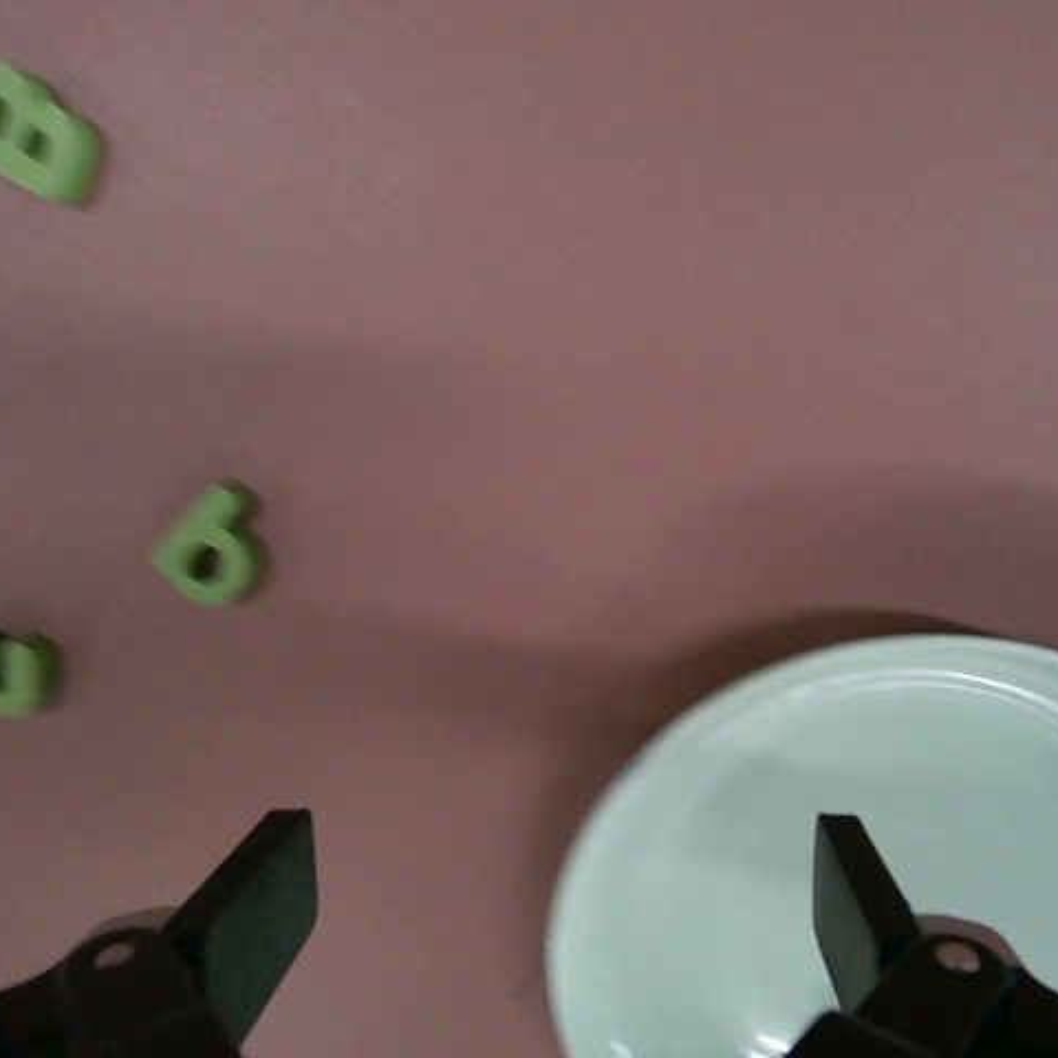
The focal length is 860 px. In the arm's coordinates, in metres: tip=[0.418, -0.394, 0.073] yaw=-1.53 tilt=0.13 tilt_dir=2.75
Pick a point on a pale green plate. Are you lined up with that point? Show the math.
Pale green plate: pixel (1052, 794)
Going straight down, the gripper lands at: (597, 696)
Offset right in the image ≈ 0.128 m
Offset up in the image ≈ -0.027 m
Image right, in the arm's axes = (cos(yaw), sin(yaw)) = (cos(-1.53), sin(-1.53)) = (0.041, -0.999)
Image up, in the arm's axes = (-sin(yaw), cos(yaw)) = (0.999, 0.041)
Move = offset right × image right + offset up × image up = 0.128 × (0.041, -0.999) + (-0.027) × (0.999, 0.041) = (-0.022, -0.129) m
New position = tip + move = (0.418, -0.394) + (-0.022, -0.129) = (0.396, -0.523) m
Length of the move = √((-0.022)² + (-0.129)²) = 0.131 m
Lined up (within 0.02 m)? 0.131 ≥ 0.02, so no
